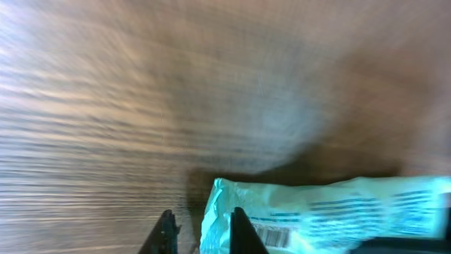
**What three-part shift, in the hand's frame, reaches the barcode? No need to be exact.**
right by 3 cm, down by 2 cm, forward by 1 cm

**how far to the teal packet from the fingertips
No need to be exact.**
about 6 cm

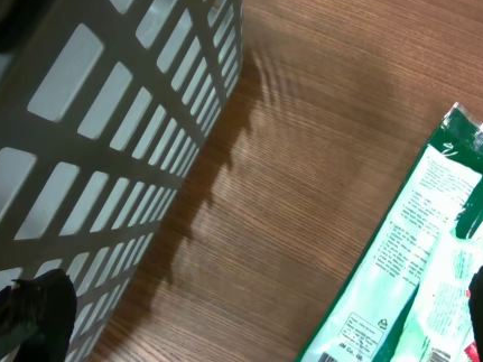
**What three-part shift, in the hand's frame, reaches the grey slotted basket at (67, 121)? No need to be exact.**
left by 7 cm, up by 3 cm, forward by 4 cm

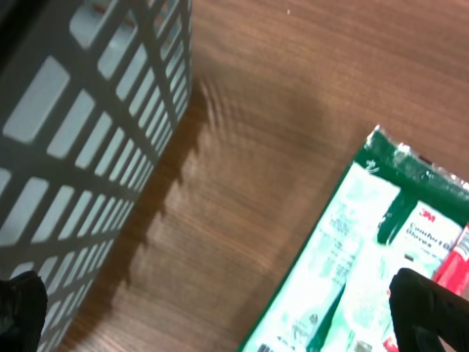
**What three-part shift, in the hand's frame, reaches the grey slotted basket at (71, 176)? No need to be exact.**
left by 8 cm, up by 0 cm, forward by 8 cm

